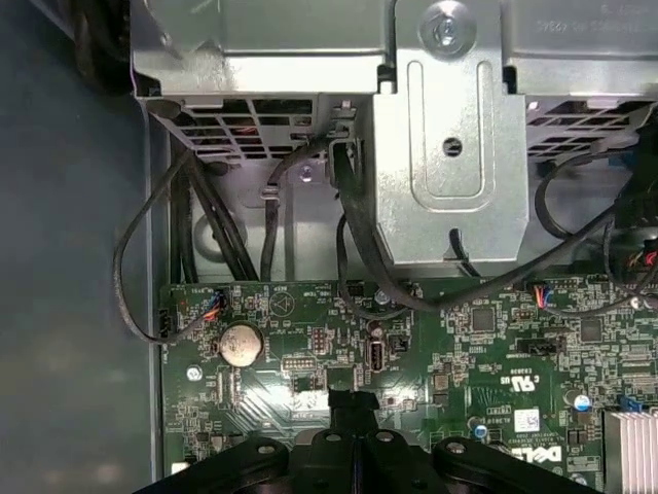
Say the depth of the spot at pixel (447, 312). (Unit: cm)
20.9
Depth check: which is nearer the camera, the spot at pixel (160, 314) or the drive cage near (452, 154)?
drive cage near (452, 154)
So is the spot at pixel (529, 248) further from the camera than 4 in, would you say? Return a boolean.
True
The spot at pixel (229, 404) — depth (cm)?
20.3
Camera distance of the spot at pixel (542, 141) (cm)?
18.6
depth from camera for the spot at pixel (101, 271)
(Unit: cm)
14.8
